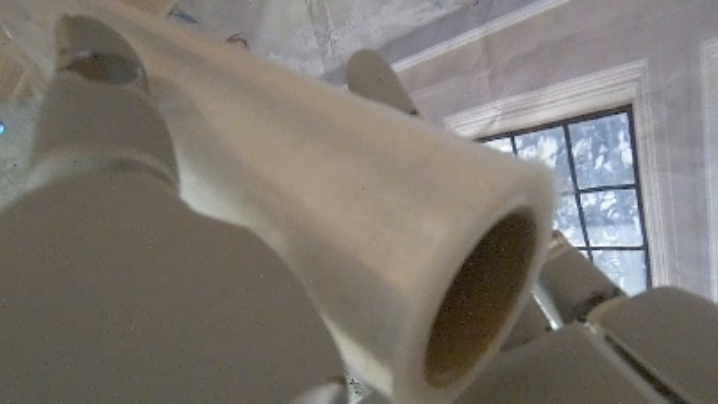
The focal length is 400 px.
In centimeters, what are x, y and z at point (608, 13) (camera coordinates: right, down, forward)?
(20.4, -14.0, 32.1)

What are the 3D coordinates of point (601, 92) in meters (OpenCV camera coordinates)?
(0.216, -0.089, 0.342)

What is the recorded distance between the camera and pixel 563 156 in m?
0.383

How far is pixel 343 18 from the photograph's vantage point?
50.2 cm

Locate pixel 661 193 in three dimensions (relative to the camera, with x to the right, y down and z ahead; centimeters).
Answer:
(27.9, -0.8, 33.7)

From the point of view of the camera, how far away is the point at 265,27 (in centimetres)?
59.6

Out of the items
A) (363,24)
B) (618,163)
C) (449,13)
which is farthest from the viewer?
(363,24)

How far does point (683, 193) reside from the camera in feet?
1.066

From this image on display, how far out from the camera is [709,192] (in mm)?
312

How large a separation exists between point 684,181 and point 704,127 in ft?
0.147

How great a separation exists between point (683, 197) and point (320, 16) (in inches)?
17.17

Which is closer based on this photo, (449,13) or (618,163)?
(618,163)

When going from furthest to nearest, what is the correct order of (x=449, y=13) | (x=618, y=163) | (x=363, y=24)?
(x=363, y=24)
(x=449, y=13)
(x=618, y=163)

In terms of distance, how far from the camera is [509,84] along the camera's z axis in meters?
0.394

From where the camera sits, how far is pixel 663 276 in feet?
1.194

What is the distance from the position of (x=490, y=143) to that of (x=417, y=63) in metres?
0.115

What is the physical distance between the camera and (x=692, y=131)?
0.306 meters

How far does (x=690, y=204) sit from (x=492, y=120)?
199 mm

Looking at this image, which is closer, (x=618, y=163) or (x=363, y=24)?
(x=618, y=163)

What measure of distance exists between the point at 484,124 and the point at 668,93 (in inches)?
6.56

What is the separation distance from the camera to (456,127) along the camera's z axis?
451 mm

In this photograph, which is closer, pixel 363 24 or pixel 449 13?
pixel 449 13

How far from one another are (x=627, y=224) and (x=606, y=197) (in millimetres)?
34
